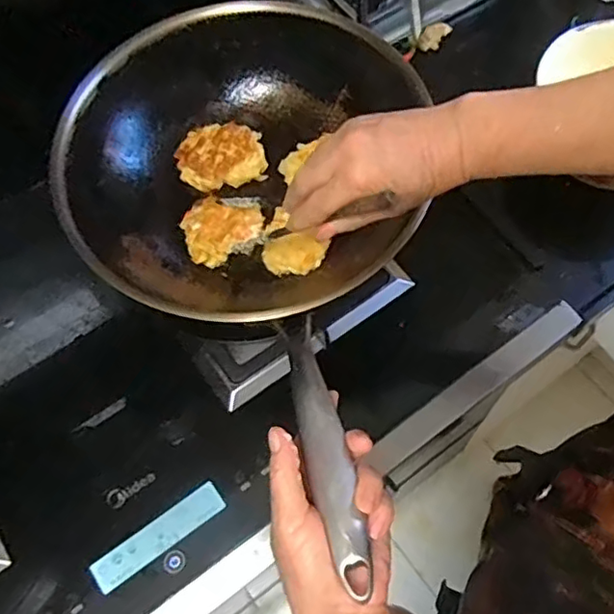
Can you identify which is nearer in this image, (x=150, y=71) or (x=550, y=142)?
(x=550, y=142)

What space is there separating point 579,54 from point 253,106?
34.7 cm

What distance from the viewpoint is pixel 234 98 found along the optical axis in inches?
25.20

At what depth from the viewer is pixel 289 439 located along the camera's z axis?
0.38 meters

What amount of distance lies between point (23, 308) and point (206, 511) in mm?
301

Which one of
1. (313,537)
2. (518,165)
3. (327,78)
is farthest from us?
(327,78)

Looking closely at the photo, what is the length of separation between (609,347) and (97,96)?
62.2 centimetres

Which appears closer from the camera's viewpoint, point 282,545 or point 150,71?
point 282,545

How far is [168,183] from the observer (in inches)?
25.05

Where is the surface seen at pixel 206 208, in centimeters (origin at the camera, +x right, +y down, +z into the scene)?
(-9.4, -9.4, 59.5)

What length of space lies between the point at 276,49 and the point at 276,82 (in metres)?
0.03

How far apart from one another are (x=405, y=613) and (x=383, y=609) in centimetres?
92.5

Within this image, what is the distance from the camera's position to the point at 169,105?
0.63 meters

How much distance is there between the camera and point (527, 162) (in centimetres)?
38.9

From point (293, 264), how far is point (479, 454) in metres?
0.89

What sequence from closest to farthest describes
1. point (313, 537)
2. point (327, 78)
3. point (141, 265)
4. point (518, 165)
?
point (313, 537) < point (518, 165) < point (141, 265) < point (327, 78)

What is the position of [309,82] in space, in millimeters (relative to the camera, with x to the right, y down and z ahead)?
(5, -228, 628)

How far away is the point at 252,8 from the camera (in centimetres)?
60.7

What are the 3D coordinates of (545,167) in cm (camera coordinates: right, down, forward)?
(15.7, -9.2, 38.7)

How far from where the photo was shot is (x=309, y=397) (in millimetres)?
420

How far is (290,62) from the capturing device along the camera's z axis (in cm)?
62.1

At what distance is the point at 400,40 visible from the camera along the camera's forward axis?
75.8 cm
